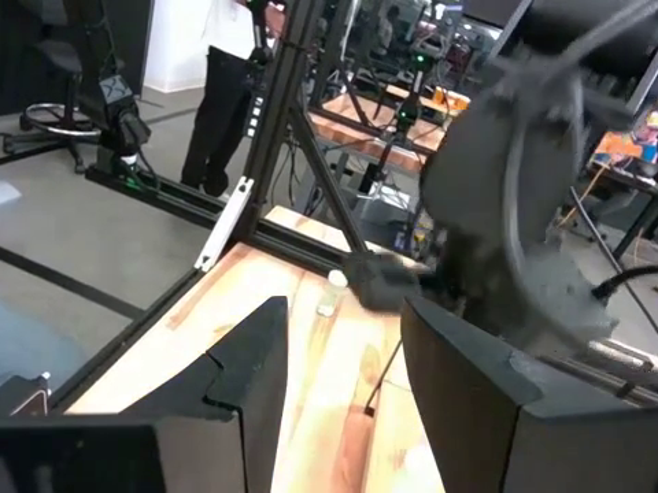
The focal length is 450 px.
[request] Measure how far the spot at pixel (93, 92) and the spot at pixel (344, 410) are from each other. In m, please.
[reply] 0.6
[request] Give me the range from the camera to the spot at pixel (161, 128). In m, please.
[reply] 3.4
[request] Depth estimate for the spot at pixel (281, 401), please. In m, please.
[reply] 0.1
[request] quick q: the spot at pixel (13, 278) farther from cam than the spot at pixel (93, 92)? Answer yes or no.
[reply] Yes.
